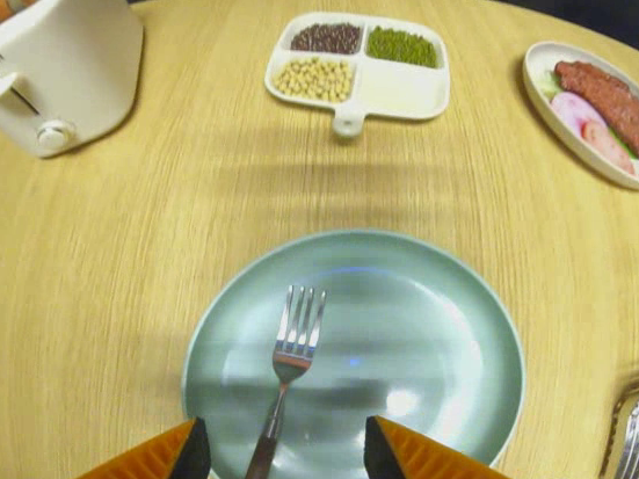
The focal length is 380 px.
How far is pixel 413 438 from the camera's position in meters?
0.118

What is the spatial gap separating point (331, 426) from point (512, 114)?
0.338 metres

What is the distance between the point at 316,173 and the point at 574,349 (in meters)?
0.256

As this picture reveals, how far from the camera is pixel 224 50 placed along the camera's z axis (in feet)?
1.179

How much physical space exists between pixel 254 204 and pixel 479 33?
36.9 centimetres

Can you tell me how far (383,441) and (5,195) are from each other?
41.6 cm

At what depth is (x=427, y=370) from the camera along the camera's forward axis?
8.91 inches

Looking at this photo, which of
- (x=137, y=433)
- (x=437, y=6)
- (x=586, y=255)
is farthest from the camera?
(x=437, y=6)

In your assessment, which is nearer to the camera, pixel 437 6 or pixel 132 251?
pixel 132 251

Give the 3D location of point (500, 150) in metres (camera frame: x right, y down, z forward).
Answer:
(0.156, -0.090, 0.295)

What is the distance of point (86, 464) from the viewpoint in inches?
7.90

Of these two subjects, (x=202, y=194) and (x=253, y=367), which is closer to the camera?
(x=253, y=367)

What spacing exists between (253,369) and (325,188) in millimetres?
158

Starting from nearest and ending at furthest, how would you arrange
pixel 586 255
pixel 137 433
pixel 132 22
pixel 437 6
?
pixel 137 433 → pixel 586 255 → pixel 132 22 → pixel 437 6

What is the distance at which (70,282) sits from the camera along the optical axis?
258mm

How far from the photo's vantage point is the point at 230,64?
0.348 meters

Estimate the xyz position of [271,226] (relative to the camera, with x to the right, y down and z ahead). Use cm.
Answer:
(-3.4, -1.1, 27.4)

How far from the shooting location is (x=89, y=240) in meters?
0.272

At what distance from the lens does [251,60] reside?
13.65 inches

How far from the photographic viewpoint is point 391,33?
343 mm

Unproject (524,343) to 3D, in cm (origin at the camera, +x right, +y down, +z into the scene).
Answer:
(15.0, 8.2, 23.7)

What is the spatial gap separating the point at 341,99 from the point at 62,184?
0.268m

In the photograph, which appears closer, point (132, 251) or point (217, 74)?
point (132, 251)
